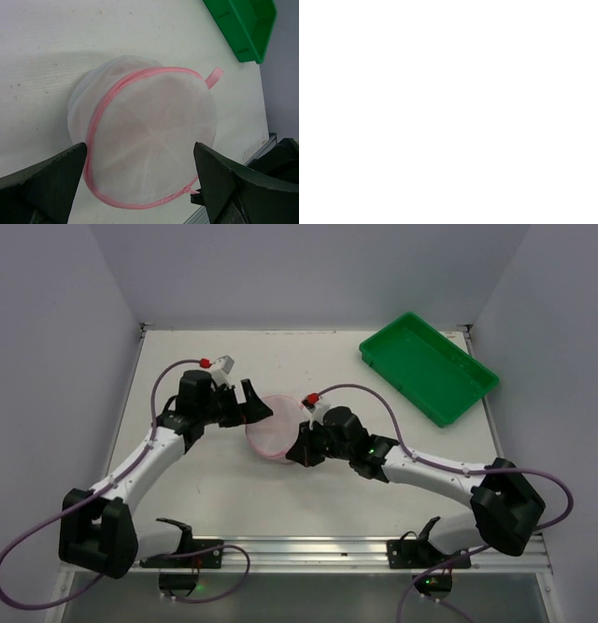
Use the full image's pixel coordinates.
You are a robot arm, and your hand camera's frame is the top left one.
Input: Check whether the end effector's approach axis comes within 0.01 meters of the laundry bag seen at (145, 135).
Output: No
